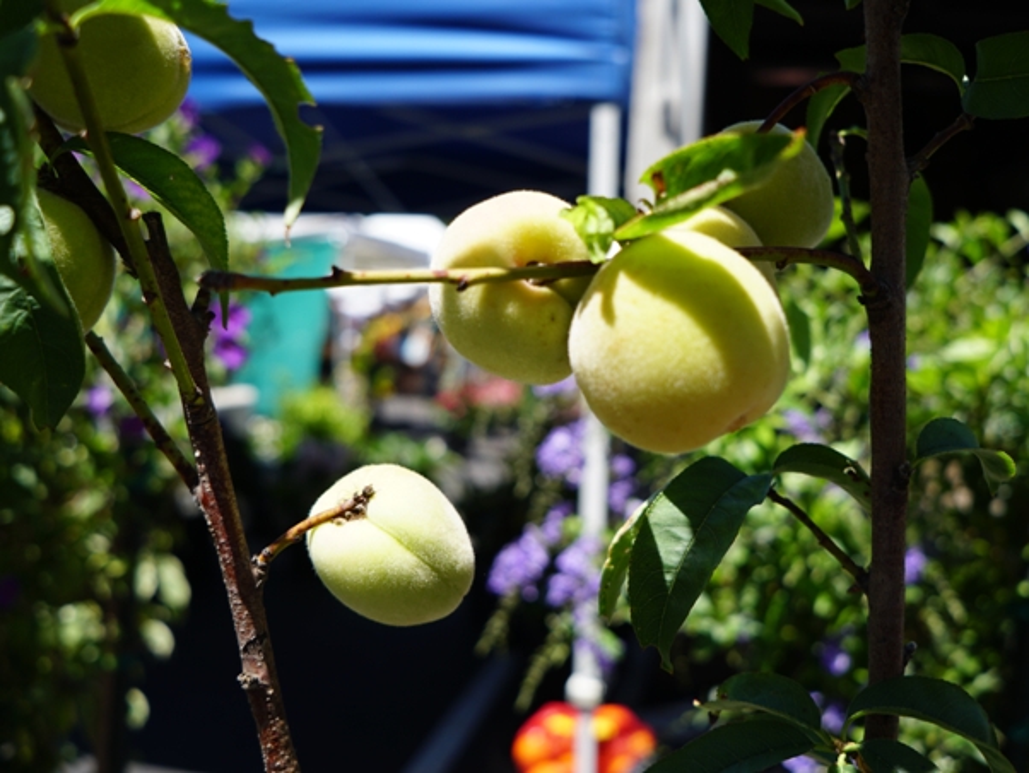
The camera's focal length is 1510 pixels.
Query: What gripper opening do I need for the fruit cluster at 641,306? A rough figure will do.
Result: ~9 centimeters
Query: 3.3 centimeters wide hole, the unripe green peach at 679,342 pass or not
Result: nope
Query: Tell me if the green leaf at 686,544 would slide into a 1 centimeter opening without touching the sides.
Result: nope
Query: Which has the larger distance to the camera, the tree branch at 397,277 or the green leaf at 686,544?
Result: the green leaf
